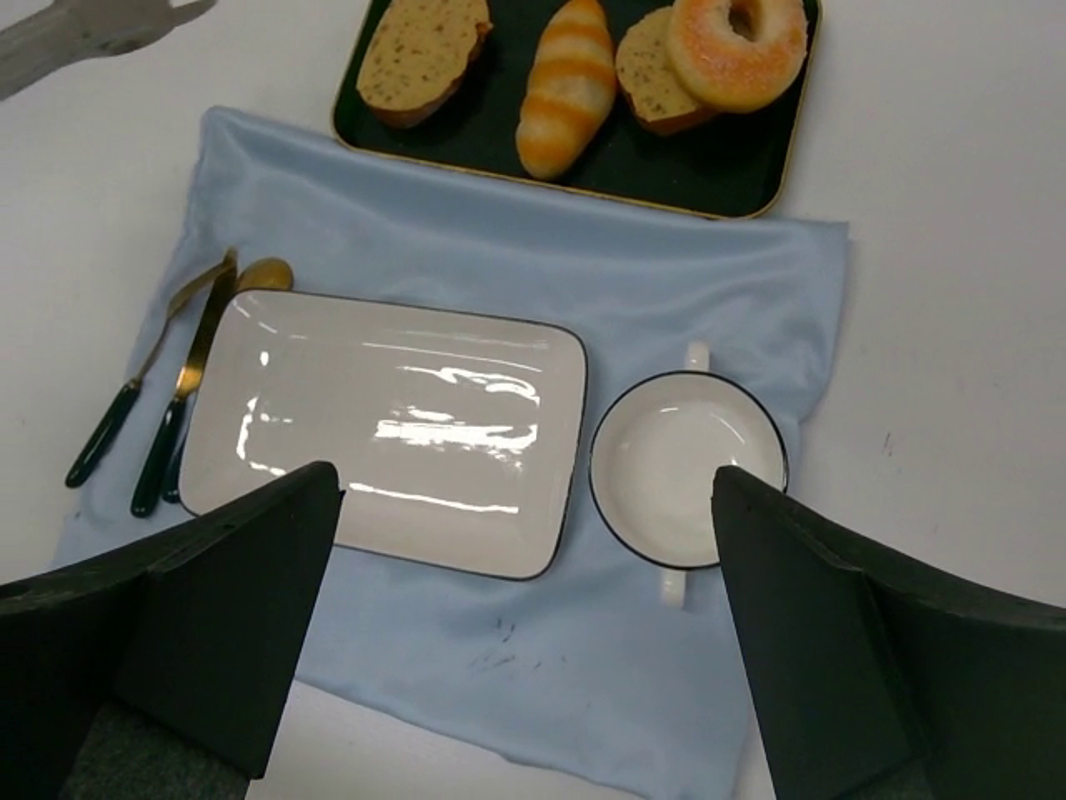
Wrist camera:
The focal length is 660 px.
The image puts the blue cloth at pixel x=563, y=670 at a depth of 38.5 centimetres.
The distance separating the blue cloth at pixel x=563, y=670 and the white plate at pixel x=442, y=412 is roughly 17.2 centimetres.
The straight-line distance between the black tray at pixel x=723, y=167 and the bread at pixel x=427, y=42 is 22.3 centimetres.
